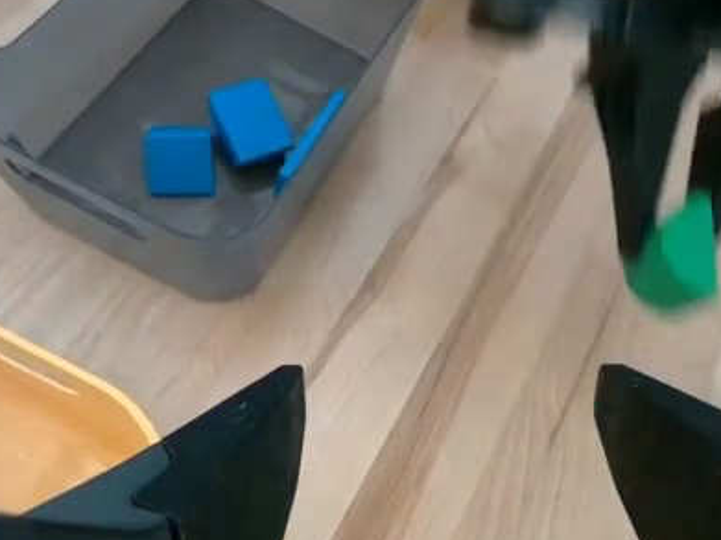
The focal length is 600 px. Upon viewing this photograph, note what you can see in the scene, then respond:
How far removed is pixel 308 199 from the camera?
296 millimetres

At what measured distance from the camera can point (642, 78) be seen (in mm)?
197

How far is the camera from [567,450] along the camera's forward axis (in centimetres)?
27.8

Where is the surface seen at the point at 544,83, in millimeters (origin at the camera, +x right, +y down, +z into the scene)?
(116, -117, 374)

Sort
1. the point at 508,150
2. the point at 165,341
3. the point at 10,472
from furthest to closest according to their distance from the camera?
the point at 508,150, the point at 165,341, the point at 10,472

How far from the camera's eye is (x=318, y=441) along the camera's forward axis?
261 mm

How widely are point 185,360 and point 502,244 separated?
0.171 m

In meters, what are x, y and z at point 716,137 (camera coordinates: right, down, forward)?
(0.135, -0.050, 0.220)

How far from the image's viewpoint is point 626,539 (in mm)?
264

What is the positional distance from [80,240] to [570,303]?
245 mm

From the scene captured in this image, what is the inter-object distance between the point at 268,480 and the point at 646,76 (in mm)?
182

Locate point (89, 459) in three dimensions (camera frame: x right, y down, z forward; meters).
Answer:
(-0.109, 0.076, 0.241)

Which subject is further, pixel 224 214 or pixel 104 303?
pixel 224 214

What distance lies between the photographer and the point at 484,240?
319 millimetres

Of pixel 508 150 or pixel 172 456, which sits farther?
pixel 508 150

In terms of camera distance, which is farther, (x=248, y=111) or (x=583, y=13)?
(x=248, y=111)

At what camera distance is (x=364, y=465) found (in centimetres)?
26.0

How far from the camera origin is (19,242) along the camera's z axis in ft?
0.910

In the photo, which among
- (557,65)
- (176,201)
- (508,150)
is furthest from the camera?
(557,65)

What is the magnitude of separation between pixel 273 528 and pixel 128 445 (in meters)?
0.153

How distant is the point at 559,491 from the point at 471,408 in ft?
0.183

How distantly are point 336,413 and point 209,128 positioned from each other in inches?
6.40

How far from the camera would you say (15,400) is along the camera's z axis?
24.3 cm
